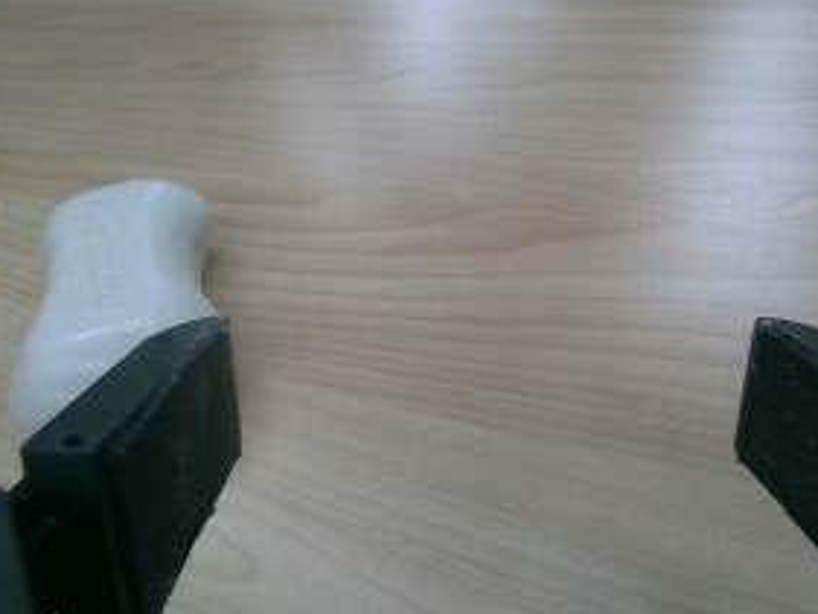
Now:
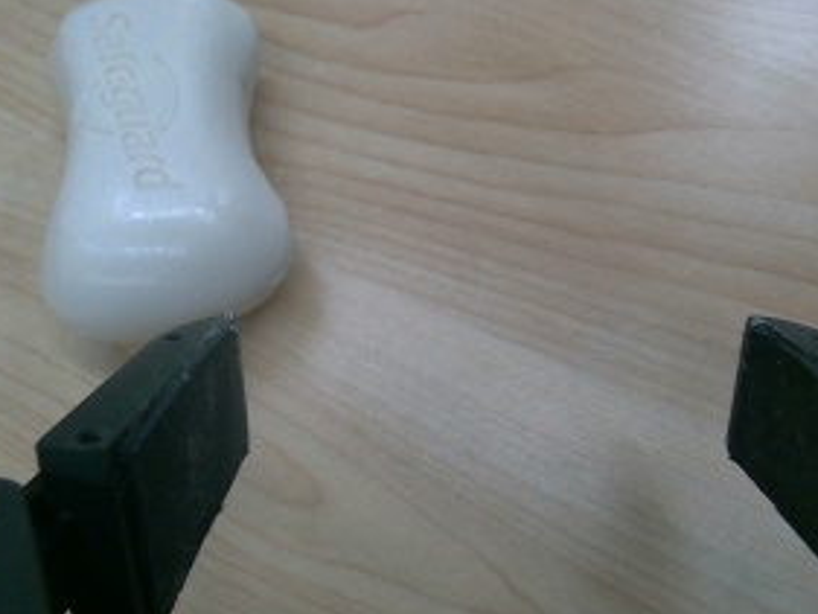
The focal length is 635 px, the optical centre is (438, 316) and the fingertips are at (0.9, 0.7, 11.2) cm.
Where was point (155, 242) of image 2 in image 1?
[108, 348]
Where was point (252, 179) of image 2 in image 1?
[197, 299]
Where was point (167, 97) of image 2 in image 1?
[129, 247]
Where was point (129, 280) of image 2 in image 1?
[84, 382]
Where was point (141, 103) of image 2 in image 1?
[107, 253]
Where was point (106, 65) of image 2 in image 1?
[82, 233]
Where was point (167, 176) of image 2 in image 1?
[122, 298]
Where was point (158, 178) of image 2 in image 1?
[115, 301]
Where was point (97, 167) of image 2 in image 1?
[65, 300]
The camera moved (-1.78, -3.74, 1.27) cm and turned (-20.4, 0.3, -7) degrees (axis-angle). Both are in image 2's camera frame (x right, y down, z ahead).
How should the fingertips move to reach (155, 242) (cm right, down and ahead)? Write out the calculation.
Match in image 1: (108, 348)
Lens distortion: small
With the camera's turn undone = (108, 348) rotated by (20.4, -0.3, 7) degrees = (97, 71)
Parallax in y = 71 - 242 = -171 px
Pixels from centre = 71 - 316 = -245 px
Depth = (focal length · move down - pixels from centre · move ahead) / parallax = (635 · (-3.74) - (-245) · 1.27) / (-171) = (-2374.9 - (-311.15)) / (-171) = -2063.75 / (-171) = 12.1 cm
Right of the camera = (x - centre x) · depth / focal length = (155 - 438) · 12.1 / 635 = -5.4 cm
Down from the camera = (y - centre y) · depth / focal length = (242 - 316) · 12.1 / 635 = -1.4 cm
From the fingertips = (right, down, depth) - fingertips = (-5.4, -1.4, 12.1) - (0.9, 0.7, 11.2) = (-6.3, -2.1, 0.9) cm
Between the fingers? no
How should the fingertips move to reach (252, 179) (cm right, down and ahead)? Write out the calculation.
Match in image 1: (197, 299)
Lens distortion: small
With the camera's turn undone = (197, 299) rotated by (20.4, -0.3, 7) degrees = (191, 27)
Parallax in y = 27 - 179 = -152 px
Pixels from centre = 27 - 316 = -289 px
Depth = (focal length · move down - pixels from centre · move ahead) / parallax = (635 · (-3.74) - (-289) · 1.27) / (-152) = (-2374.9 - (-367.03)) / (-152) = -2007.87 / (-152) = 13.2 cm
Right of the camera = (x - centre x) · depth / focal length = (252 - 438) · 13.2 / 635 = -3.9 cm
Down from the camera = (y - centre y) · depth / focal length = (179 - 316) · 13.2 / 635 = -2.8 cm
From the fingertips = (right, down, depth) - fingertips = (-3.9, -2.8, 13.2) - (0.9, 0.7, 11.2) = (-4.8, -3.5, 2.0) cm
Between the fingers? no
